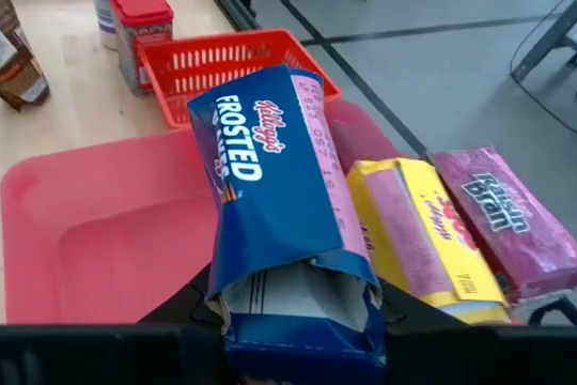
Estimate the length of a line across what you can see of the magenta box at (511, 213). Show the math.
Real size ≈ 6.8 cm
Opposite edges: (475, 148), (555, 291)
Apparent size = √((555 - 475)² + (291 - 148)²) = 164 px
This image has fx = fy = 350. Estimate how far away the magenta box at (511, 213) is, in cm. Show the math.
Distance from the camera = focal length × real size / apparent size = 350 × 6.8 / 164 = 14.5 cm
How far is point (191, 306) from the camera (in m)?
0.064
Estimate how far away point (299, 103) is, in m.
0.090
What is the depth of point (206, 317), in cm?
6.1
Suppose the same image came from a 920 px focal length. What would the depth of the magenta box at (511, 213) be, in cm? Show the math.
Distance from the camera = focal length × real size / apparent size = 920 × 6.8 / 164 = 38.1 cm
